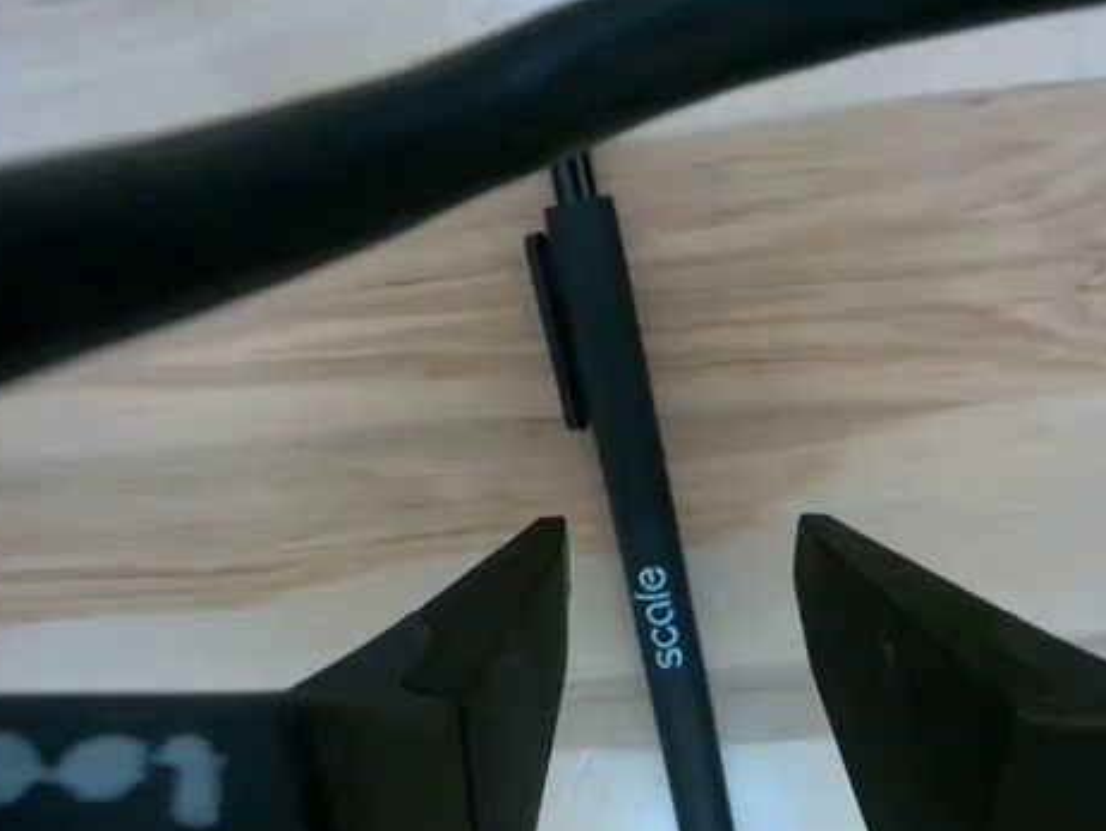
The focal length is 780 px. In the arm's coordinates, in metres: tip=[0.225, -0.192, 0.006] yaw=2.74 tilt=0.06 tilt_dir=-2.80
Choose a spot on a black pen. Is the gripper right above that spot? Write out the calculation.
Black pen: at (635, 542)
Where the gripper would land: (681, 512)
Error right in the picture ~ -0.007 m
Error up in the picture ~ -0.004 m
Picture right, in the arm's axes = (cos(yaw), sin(yaw)) = (cos(2.74), sin(2.74)) = (-0.920, 0.391)
Picture up, in the arm's axes = (-sin(yaw), cos(yaw)) = (-0.391, -0.920)
Move = error right * picture right + error up * picture up = -0.007 * (-0.920, 0.391) + (-0.004) * (-0.391, -0.920) = (0.008, 0.001) m
Goal = tip + move = (0.225, -0.192) + (0.008, 0.001) = (0.233, -0.191) m
Length of the move = sqrt(0.008**2 + 0.001**2) = 0.008 m
Lined up (within 0.02 m)? 0.008 < 0.02, so yes
